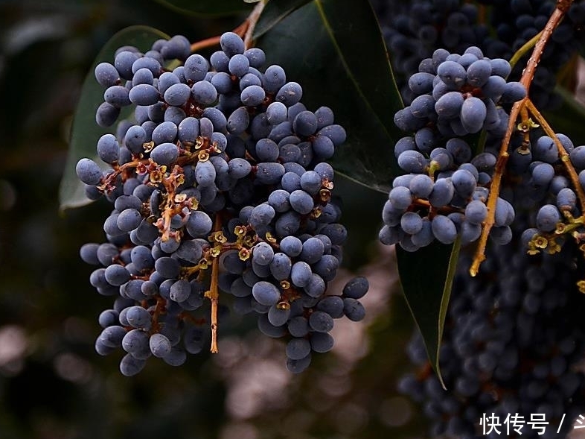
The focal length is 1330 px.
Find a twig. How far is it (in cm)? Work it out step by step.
Location: (215, 290)
Opposite edges: (213, 350), (216, 213)
Size in the image = √((216 − 213)² + (350 − 213)²) = 137 px
Actual size ≈ 3.7 cm
Depth = focal length × actual size / size in the image = 1330 × 3.7 / 137 = 35.9 cm
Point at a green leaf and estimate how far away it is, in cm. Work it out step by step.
Location: (343, 77)
Opposite edges: (315, 0), (388, 189)
Size in the image = √((388 − 315)² + (189 − 0)²) = 203 px
Actual size ≈ 6.4 cm
Depth = focal length × actual size / size in the image = 1330 × 6.4 / 203 = 41.9 cm
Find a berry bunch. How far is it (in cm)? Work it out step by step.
Location: (213, 204)
Opposite edges: (184, 37), (288, 367)
Size in the image = √((288 − 184)² + (367 − 37)²) = 346 px
Actual size ≈ 9.6 cm
Depth = focal length × actual size / size in the image = 1330 × 9.6 / 346 = 36.9 cm
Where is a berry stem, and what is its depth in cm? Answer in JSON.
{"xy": [581, 197], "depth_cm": 36.0}
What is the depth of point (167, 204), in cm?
34.8
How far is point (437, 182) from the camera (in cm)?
34.8
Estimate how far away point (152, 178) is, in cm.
35.0
